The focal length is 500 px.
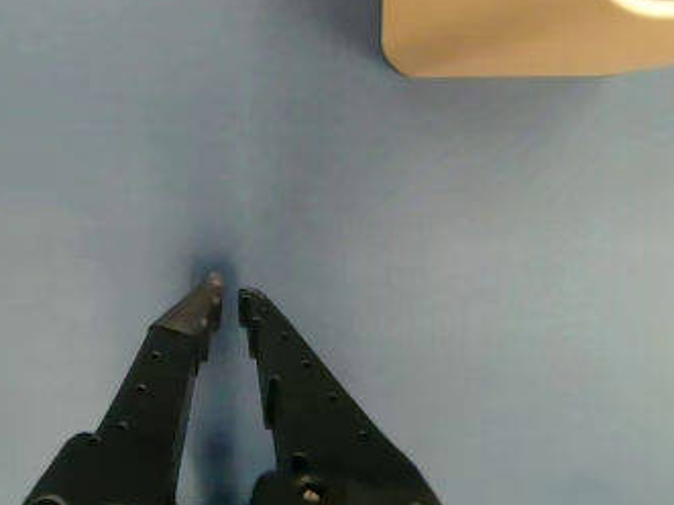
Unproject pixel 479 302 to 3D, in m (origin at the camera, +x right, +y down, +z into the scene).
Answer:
(0.042, 0.015, 0.177)

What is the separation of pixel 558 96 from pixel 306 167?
3.16 inches

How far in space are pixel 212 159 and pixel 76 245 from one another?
51 mm

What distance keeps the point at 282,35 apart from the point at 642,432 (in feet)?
0.56

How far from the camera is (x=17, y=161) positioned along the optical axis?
13.4cm

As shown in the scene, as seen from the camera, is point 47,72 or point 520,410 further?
point 520,410

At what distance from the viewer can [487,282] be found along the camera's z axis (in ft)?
0.58

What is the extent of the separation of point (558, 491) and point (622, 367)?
4.5cm

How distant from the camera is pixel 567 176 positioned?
17.7 centimetres

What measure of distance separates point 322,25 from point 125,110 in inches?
2.62

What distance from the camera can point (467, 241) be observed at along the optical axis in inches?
6.81

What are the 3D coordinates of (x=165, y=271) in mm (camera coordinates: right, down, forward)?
(-53, 7, 152)

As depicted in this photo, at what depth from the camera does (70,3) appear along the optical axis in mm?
130

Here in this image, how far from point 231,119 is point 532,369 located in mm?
123

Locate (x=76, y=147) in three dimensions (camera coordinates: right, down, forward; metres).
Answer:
(-0.079, -0.031, 0.138)

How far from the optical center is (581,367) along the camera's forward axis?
0.19 m

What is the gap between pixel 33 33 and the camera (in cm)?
12.9

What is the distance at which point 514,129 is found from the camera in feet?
0.56

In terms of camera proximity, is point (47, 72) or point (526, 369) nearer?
point (47, 72)

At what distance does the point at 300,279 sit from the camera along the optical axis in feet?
0.53
